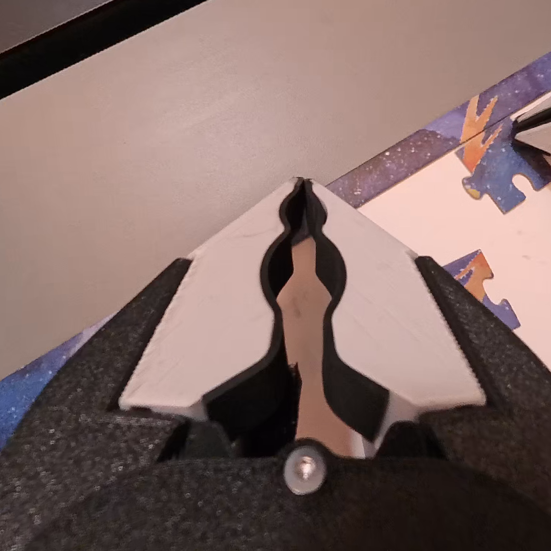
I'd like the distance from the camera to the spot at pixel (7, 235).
16.8 cm
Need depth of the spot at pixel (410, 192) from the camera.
14.6 cm
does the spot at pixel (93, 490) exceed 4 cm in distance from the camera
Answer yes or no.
yes
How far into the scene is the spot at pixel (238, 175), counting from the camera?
15.6 cm
